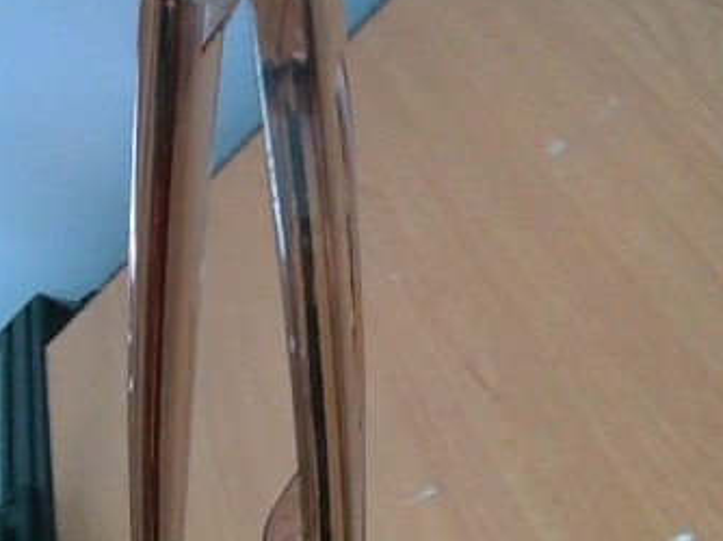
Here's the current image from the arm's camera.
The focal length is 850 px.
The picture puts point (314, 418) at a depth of 85 mm.
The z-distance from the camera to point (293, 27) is 74 mm.
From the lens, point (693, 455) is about 318 mm away.
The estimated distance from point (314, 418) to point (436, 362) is 340 mm.
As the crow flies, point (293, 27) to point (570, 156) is 371 mm.
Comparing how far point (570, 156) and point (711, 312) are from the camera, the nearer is point (711, 312).
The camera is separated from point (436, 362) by 421 mm.
